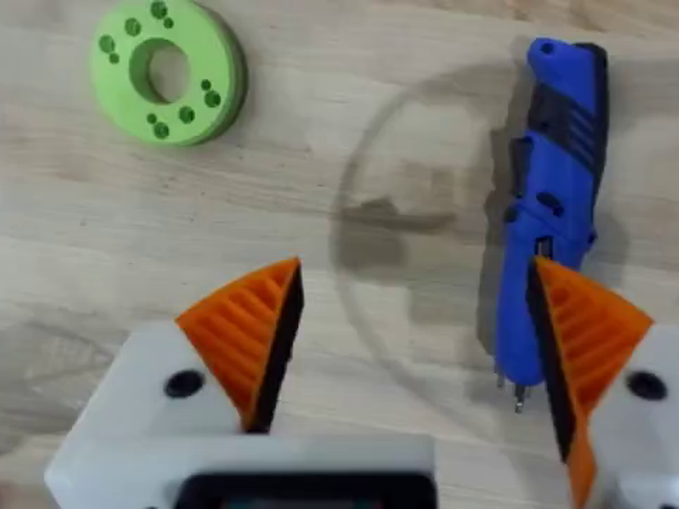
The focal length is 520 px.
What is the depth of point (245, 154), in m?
0.34
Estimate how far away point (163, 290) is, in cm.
36.0
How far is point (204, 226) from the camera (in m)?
0.35
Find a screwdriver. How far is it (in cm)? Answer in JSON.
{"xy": [550, 184], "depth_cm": 29.1}
